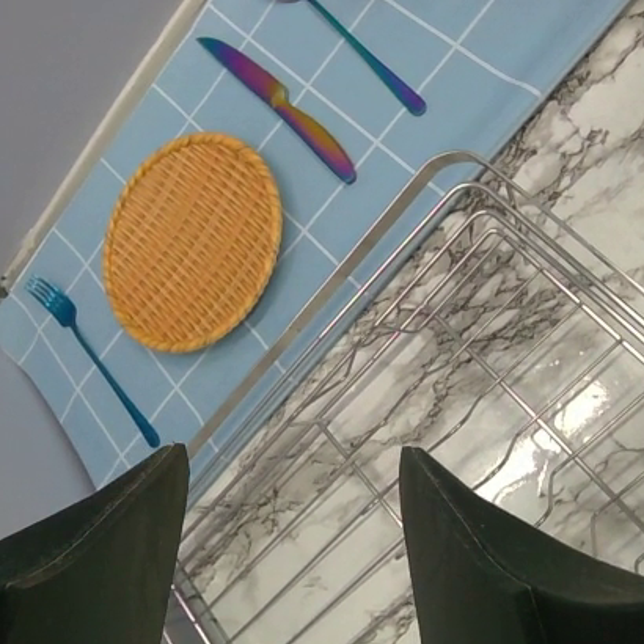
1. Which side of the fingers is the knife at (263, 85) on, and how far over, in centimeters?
left 3.8
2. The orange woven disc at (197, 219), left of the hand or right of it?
left
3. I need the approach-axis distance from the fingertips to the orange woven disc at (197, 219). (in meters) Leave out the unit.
0.346
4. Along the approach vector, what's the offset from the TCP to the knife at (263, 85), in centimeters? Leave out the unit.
41.9
